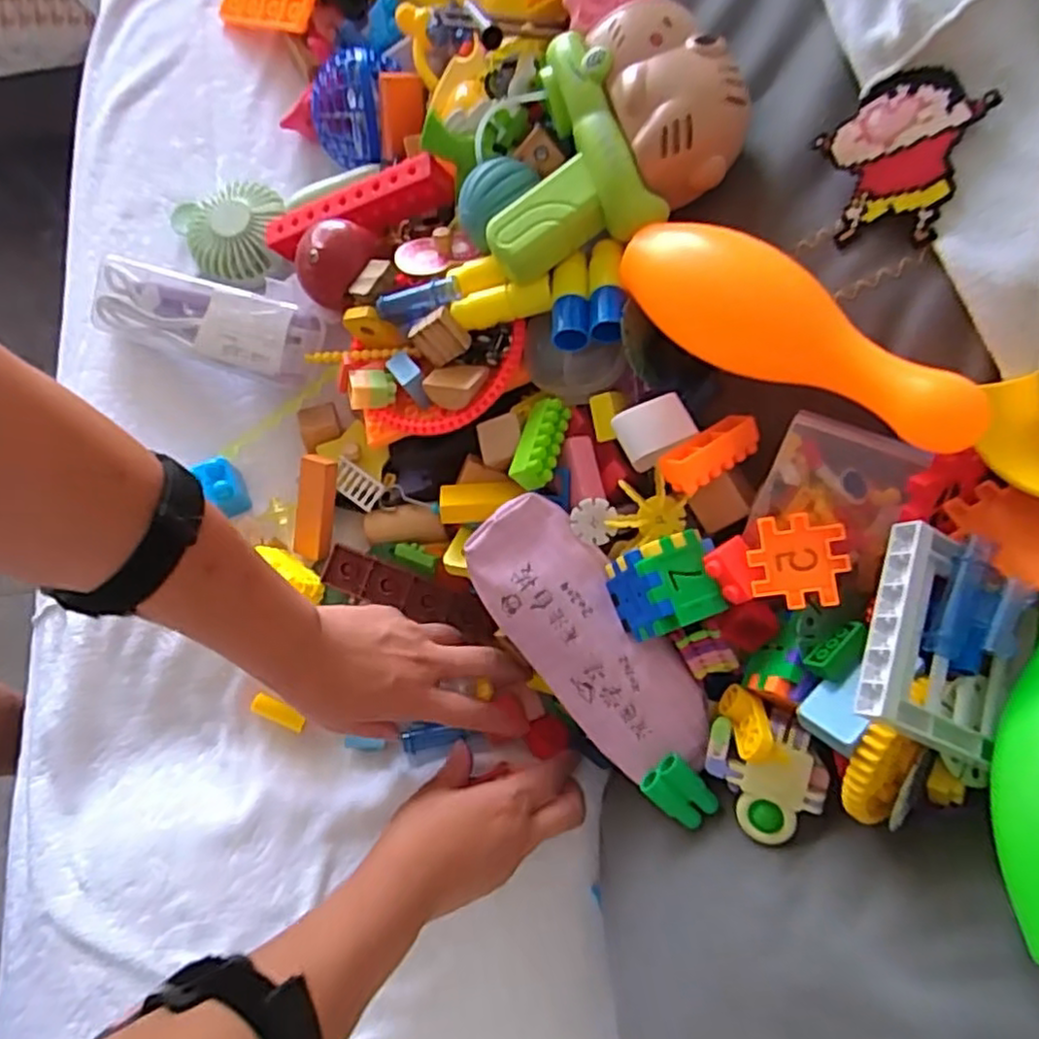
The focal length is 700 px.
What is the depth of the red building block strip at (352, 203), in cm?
52.4
